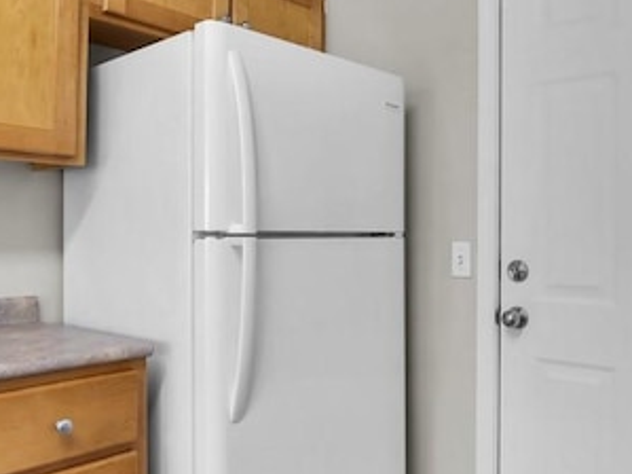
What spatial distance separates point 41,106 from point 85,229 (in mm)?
385

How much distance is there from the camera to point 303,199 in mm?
1781

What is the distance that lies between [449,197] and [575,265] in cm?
46

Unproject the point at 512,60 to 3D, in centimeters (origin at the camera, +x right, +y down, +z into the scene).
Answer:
(59, -53, 201)

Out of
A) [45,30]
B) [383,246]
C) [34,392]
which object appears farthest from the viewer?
[383,246]

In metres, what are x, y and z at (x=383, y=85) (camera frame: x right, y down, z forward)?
(0.20, -0.45, 2.02)

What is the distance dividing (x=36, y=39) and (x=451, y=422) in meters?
1.64

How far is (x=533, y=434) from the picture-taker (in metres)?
1.96

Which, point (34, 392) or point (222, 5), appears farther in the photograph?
point (222, 5)

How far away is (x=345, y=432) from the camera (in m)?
1.90

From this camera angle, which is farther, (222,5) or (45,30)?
(222,5)

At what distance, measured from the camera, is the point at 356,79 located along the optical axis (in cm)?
193

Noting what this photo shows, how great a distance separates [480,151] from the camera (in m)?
2.06

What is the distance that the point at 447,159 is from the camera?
85.3 inches

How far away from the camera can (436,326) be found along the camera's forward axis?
219cm

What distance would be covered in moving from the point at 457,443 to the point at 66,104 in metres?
1.54

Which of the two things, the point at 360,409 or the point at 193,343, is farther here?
the point at 360,409

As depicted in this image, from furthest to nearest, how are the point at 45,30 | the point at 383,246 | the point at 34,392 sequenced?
the point at 383,246
the point at 45,30
the point at 34,392

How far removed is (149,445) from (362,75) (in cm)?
117

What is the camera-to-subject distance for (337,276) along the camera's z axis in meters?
1.87

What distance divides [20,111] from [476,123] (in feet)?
4.26

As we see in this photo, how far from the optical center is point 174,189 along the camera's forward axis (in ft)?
5.39

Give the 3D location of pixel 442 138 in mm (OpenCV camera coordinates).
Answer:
(413, -318, 2178)
